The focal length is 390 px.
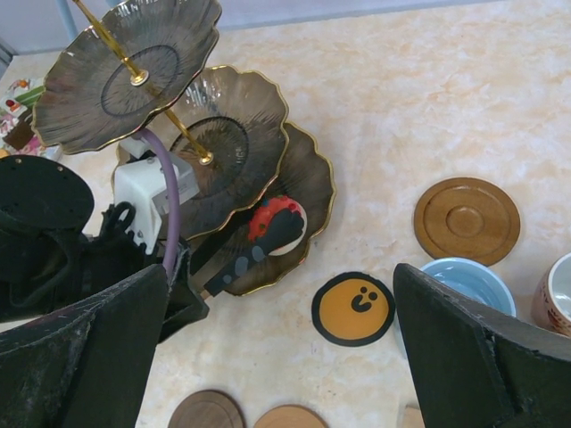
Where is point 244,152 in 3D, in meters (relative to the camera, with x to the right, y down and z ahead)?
(-0.042, -0.064, 0.399)

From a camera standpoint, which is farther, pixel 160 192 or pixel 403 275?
pixel 160 192

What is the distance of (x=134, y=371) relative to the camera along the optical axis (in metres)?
0.114

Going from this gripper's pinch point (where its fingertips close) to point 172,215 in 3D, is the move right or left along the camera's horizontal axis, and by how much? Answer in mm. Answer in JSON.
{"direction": "left", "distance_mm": 82}

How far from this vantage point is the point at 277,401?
1.320 feet

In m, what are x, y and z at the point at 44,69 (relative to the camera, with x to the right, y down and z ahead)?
(-0.497, -0.296, 0.794)

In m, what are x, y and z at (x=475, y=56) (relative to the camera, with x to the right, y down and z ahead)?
(0.264, -0.219, 0.532)

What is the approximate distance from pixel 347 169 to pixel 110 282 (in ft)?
1.057

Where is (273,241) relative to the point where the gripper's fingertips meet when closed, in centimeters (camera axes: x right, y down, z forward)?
(-1.0, 0.6, 24.4)

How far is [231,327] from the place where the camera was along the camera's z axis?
1.478ft

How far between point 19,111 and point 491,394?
0.823 m

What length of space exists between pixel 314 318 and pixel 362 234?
0.376ft

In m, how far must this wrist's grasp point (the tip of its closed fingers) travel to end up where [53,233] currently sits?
0.136

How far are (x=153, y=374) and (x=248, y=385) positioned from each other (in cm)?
12.0

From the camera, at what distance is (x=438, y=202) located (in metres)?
0.445

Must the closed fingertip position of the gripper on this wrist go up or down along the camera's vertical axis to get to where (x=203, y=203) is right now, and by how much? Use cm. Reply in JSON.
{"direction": "up", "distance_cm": 3.1}

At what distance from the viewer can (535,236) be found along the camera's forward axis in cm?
40.7

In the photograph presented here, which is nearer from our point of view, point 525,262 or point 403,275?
point 403,275

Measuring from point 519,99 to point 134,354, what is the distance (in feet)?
1.766

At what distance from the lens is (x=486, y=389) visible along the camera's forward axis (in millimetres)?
80

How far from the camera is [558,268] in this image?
31.9 cm

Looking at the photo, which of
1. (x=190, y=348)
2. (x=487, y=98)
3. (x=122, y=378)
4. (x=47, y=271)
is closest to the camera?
(x=122, y=378)

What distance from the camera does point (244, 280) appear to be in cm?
44.3

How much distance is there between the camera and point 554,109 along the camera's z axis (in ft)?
1.529

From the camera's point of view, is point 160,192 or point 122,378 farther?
point 160,192

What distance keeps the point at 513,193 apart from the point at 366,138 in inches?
7.48

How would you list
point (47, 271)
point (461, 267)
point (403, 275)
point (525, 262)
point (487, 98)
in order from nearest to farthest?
point (403, 275) < point (47, 271) < point (461, 267) < point (525, 262) < point (487, 98)
